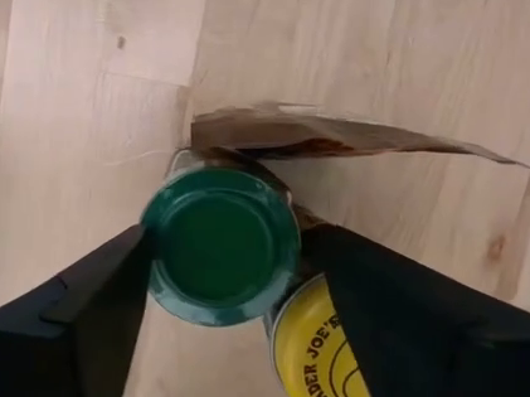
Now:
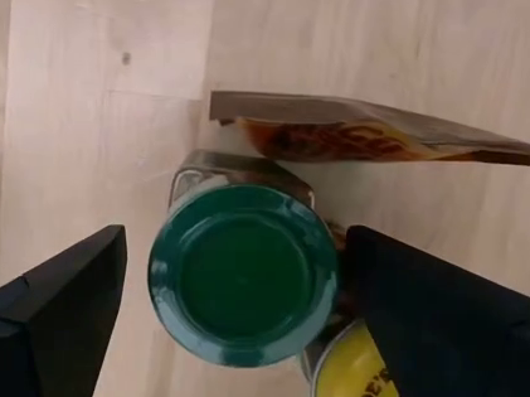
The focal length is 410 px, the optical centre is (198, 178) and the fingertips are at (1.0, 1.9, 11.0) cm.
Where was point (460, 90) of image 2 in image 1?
[425, 93]
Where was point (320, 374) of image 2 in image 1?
[280, 322]
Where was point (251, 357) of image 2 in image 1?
[222, 315]
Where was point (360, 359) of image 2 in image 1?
[314, 308]
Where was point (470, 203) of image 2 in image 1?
[427, 198]
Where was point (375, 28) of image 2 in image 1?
[353, 31]
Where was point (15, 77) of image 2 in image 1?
[14, 52]
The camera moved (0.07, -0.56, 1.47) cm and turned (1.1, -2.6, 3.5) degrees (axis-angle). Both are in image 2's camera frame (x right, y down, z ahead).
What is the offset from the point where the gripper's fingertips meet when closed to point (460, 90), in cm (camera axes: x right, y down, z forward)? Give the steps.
In image 1: (425, 93)
Lens distortion: small
Without the rotation = (425, 93) rotated by (-1.1, 2.6, -3.5) degrees = (443, 84)
Parallax in x = 443 - 460 = -17 px
Pixels from centre = 443 - 198 = 245 px
Depth = (focal length × move right - pixels from centre × move ahead) / parallax = (410 × 0.07 - 245 × 1.47) / (-17) = (28.7 - 360.15) / (-17) = -331.45 / (-17) = 19.5 cm
Right of the camera = (x - centre x) × depth / focal length = (460 - 198) × 19.5 / 410 = 12.5 cm
Down from the camera = (y - centre y) × depth / focal length = (90 - 178) × 19.5 / 410 = -4.2 cm
Offset = (right, down, depth) - fingertips = (12.5, -4.2, 19.5) - (1.0, 1.9, 11.0) = (11.5, -6.1, 8.5) cm
Between the fingers? no
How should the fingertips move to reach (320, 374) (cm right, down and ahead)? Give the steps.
In image 1: (280, 322)
Lens distortion: small
Without the rotation = (280, 322) rotated by (-1.1, 2.6, -3.5) degrees = (309, 327)
Parallax in y = 327 - 374 = -47 px
Pixels from centre = 327 - 178 = 149 px
Depth = (focal length × move down - pixels from centre × move ahead) / parallax = (410 × (-0.56) - 149 × 1.47) / (-47) = (-229.6 - 219.03) / (-47) = -448.63 / (-47) = 9.5 cm
Right of the camera = (x - centre x) × depth / focal length = (320 - 198) × 9.5 / 410 = 2.8 cm
Down from the camera = (y - centre y) × depth / focal length = (374 - 178) × 9.5 / 410 = 4.5 cm
Offset = (right, down, depth) - fingertips = (2.8, 4.5, 9.5) - (1.0, 1.9, 11.0) = (1.8, 2.6, -1.5) cm
Between the fingers? no
